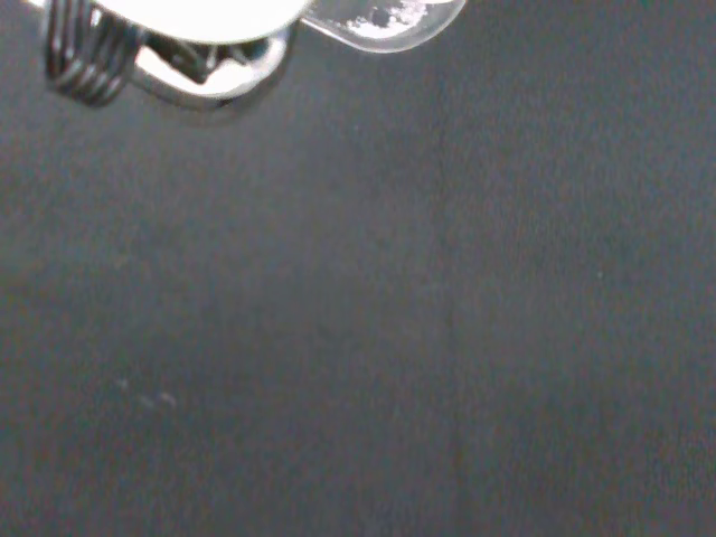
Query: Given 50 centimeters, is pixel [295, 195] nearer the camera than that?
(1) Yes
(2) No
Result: (1)
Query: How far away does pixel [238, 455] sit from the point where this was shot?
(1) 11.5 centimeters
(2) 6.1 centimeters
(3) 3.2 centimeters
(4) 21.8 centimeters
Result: (4)
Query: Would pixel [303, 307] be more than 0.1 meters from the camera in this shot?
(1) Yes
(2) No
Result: (1)
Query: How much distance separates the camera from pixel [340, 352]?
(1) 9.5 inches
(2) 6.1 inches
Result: (1)
